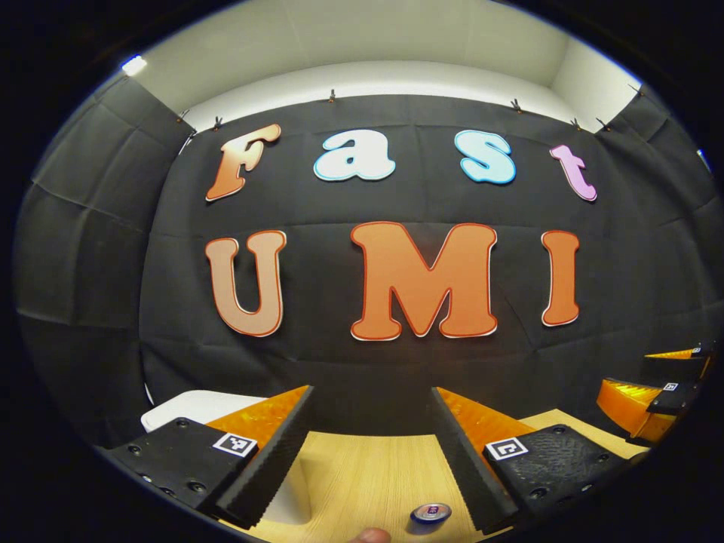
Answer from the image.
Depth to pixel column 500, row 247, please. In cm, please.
Maybe 56.8 centimetres.
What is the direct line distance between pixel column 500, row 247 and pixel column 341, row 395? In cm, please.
They're about 64.6 centimetres apart.
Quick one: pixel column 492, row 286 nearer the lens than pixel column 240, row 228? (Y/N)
Y.
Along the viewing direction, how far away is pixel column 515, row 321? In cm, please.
54.6 centimetres, roughly.
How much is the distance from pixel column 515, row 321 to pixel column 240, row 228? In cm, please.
88.2 centimetres
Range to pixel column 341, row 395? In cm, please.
60.9 centimetres or so.
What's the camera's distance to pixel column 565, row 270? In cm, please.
Close to 53.3 centimetres.
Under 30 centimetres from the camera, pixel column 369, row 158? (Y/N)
N.
